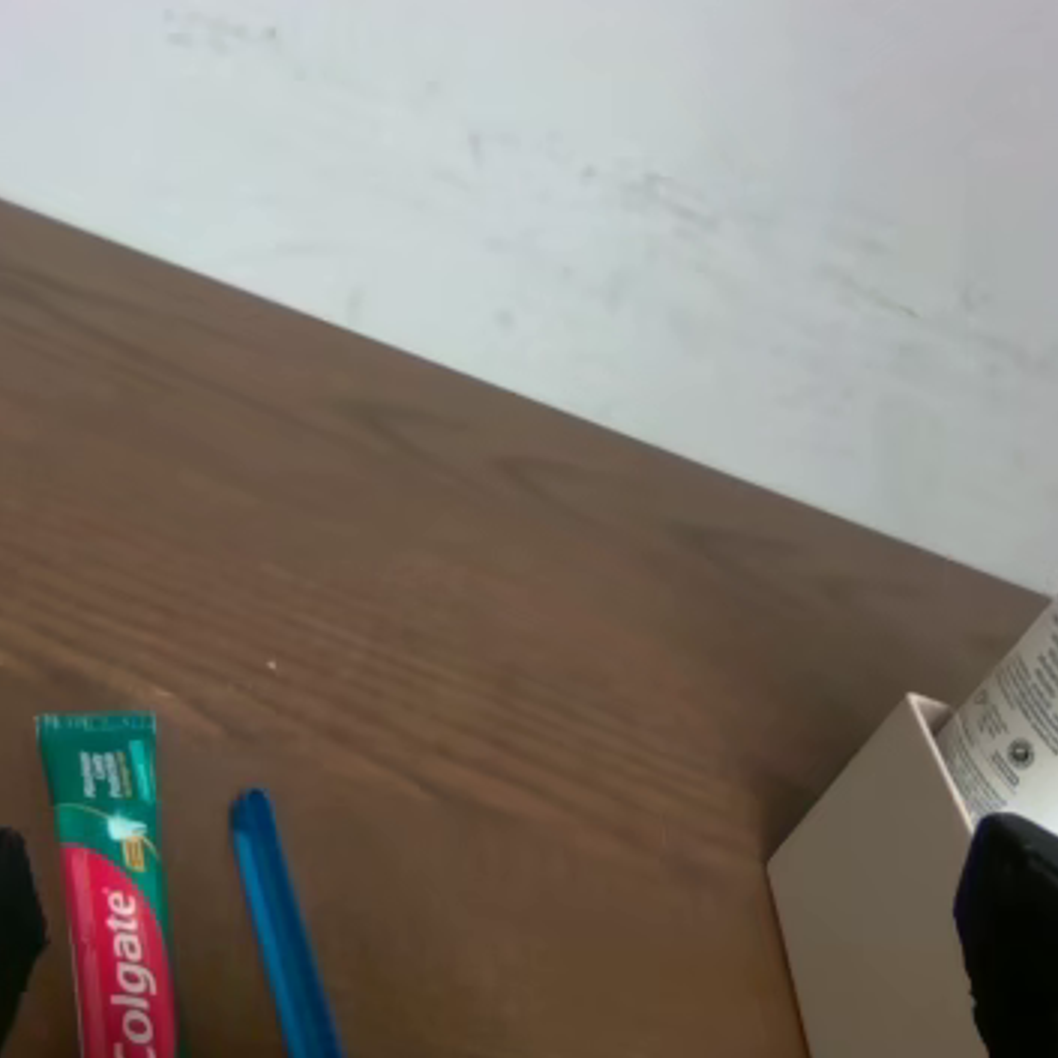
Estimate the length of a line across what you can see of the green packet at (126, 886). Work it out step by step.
Physical size ≈ 2.3 cm
Opposite edges: (66, 891), (162, 884)
Apparent size = √((162 − 66)² + (891 − 884)²) = 96 px
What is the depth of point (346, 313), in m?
0.607
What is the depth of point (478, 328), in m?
0.607
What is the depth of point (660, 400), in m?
0.625
